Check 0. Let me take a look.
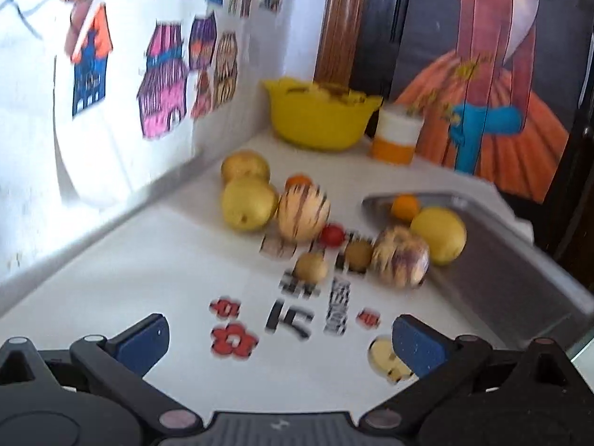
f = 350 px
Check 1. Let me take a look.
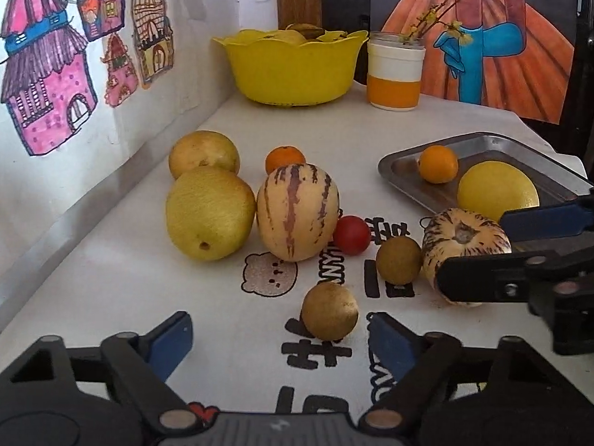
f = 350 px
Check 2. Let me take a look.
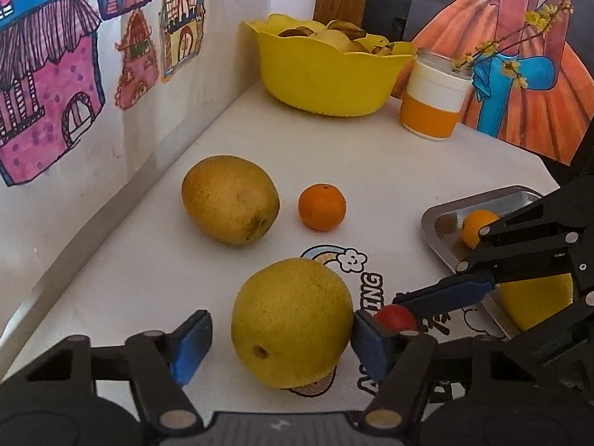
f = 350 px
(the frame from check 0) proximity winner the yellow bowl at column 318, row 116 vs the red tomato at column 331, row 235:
The red tomato
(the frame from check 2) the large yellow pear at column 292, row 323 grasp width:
0.049 m
